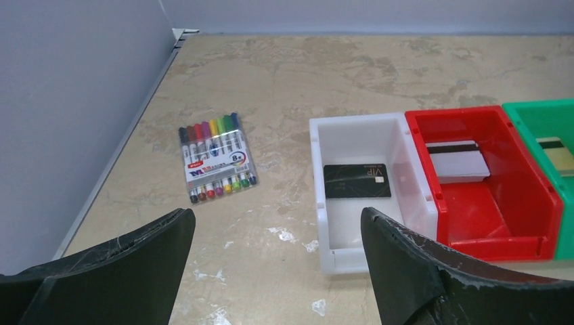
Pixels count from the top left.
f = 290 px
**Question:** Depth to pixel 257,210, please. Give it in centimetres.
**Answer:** 39.2 centimetres

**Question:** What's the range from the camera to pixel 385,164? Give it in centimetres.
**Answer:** 40.7 centimetres

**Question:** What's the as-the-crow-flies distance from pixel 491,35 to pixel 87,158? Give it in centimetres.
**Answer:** 78.9 centimetres

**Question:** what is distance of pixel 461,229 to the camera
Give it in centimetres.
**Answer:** 35.1 centimetres

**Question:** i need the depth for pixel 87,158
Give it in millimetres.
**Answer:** 462 millimetres

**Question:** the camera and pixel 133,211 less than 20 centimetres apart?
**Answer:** no

